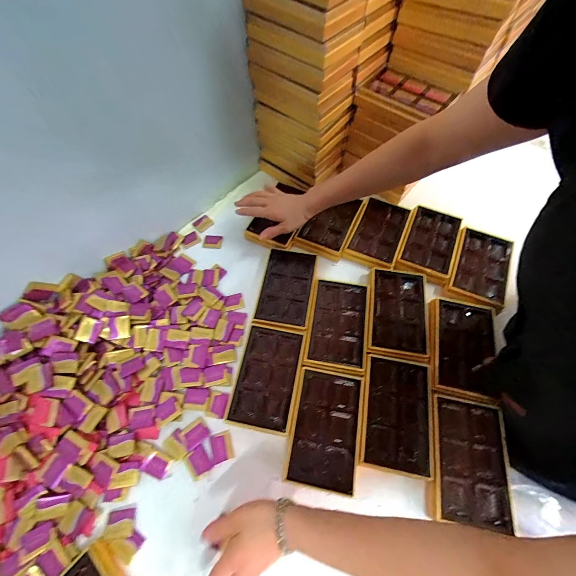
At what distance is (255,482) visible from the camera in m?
0.43

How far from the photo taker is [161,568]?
1.269ft

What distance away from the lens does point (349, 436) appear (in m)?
0.43

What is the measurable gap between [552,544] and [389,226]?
1.680 feet

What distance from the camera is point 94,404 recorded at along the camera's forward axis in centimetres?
45.2

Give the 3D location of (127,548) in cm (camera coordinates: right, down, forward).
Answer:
(-22.3, 36.1, 39.0)

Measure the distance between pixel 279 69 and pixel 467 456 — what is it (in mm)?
712

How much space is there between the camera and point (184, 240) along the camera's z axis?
2.068ft

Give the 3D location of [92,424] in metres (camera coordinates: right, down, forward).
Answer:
(-0.310, 0.216, 0.446)

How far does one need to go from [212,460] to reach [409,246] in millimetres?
534

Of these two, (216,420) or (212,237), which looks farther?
(212,237)

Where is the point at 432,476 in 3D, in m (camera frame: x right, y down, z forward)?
(0.205, 0.267, 0.399)

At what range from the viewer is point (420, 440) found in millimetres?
425

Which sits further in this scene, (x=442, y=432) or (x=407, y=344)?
(x=407, y=344)

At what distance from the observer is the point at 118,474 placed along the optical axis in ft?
1.38

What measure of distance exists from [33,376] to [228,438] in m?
0.32

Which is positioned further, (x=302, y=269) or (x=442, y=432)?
(x=302, y=269)

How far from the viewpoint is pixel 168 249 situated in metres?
0.60

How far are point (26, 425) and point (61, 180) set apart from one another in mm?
417

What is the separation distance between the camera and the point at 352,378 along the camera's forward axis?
0.47m

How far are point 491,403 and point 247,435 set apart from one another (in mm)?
390
